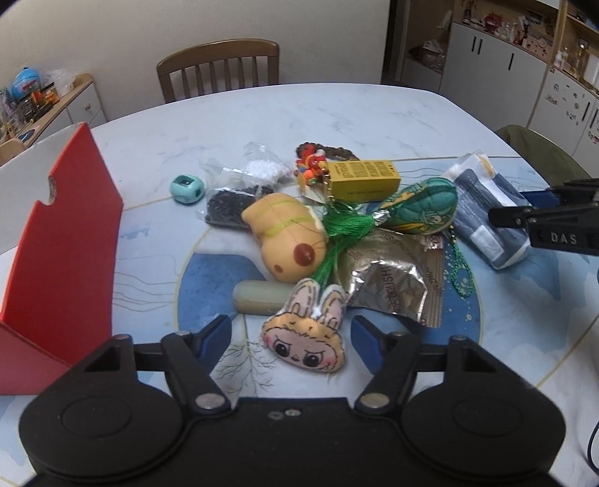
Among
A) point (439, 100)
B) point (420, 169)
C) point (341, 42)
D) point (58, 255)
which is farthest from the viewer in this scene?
point (341, 42)

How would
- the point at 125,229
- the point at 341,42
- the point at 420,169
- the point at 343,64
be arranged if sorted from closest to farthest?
the point at 125,229 < the point at 420,169 < the point at 341,42 < the point at 343,64

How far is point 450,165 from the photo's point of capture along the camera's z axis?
1.037 feet

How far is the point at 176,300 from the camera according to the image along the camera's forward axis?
7.86 inches

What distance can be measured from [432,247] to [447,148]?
234 millimetres

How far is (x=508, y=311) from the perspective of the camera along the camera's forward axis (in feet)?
0.62

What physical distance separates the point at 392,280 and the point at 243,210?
12.8cm

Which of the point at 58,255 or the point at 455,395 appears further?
the point at 58,255

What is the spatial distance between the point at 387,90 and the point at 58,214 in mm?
577

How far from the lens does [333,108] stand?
40.2 centimetres

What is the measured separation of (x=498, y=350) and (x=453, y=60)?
2.60 meters

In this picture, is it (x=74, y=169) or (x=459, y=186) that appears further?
(x=459, y=186)

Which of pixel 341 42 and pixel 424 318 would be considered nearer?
pixel 424 318

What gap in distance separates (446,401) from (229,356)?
5.87 inches

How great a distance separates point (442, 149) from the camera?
13.40 inches

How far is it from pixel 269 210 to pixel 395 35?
3.21m

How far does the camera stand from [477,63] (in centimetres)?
144.5

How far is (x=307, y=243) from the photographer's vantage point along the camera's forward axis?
0.17 metres

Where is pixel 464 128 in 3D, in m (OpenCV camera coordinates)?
(0.308, -0.229, 0.397)

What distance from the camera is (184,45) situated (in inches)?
31.03

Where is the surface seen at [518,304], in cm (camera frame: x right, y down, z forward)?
(20.6, 4.4, 19.2)

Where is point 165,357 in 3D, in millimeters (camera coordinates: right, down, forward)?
(-43, 34, 83)

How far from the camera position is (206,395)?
6.0 cm
